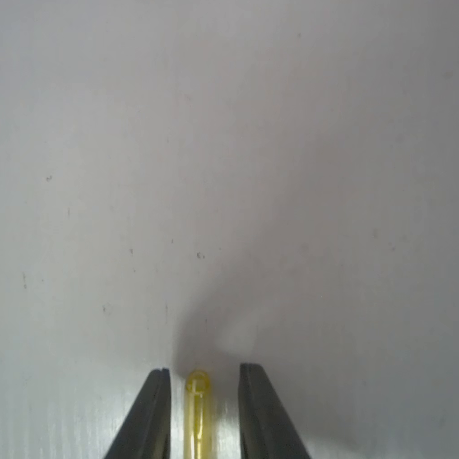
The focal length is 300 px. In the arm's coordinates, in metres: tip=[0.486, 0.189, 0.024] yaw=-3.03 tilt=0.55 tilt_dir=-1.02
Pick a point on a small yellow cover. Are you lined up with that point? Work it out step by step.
Small yellow cover: pixel (198, 414)
Where the gripper would land: (194, 376)
Gap right in the picture ~ 0.002 m
Gap up in the picture ~ -0.011 m
Picture right, in the arm's axes = (cos(yaw), sin(yaw)) = (cos(-3.03), sin(-3.03)) = (-0.994, -0.111)
Picture up, in the arm's axes = (-sin(yaw), cos(yaw)) = (0.111, -0.994)
Move = gap right * picture right + gap up * picture up = 0.002 * (-0.994, -0.111) + (-0.011) * (0.111, -0.994) = (-0.003, 0.011) m
New position = tip + move = (0.486, 0.189) + (-0.003, 0.011) = (0.483, 0.200) m
Length of the move = sqrt((-0.003)**2 + 0.011**2) = 0.011 m
Lined up (within 0.02 m)? 0.011 < 0.02, so yes
